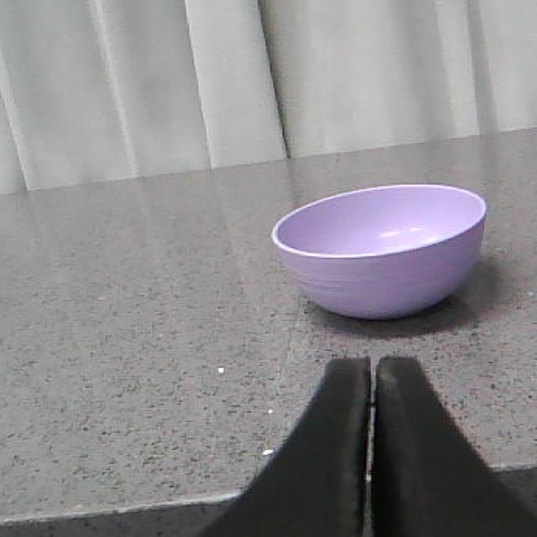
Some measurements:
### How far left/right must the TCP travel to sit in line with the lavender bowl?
1.3 cm to the left

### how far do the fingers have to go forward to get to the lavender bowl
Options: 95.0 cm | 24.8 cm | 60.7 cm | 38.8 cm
38.8 cm

